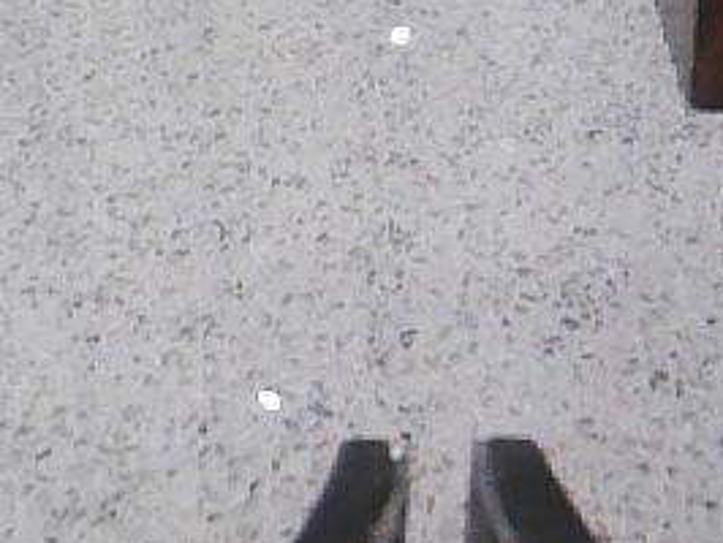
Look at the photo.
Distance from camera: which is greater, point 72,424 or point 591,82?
point 591,82
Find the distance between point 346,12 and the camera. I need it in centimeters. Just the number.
33.6
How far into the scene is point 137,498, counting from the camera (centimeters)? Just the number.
21.1
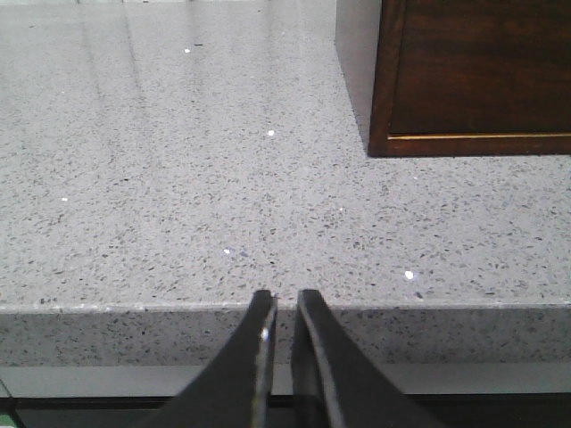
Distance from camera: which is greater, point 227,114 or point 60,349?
point 227,114
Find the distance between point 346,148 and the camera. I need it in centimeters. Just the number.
29.6
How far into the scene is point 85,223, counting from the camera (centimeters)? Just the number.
24.2
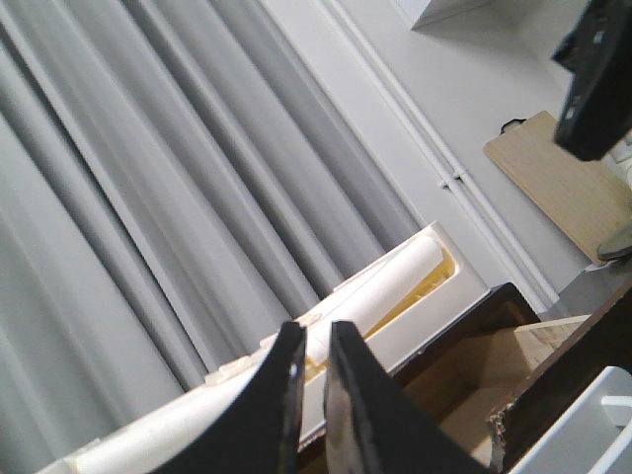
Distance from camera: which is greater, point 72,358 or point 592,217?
point 592,217
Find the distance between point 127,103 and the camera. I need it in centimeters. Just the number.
93.2
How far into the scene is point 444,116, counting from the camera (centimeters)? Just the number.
125.0
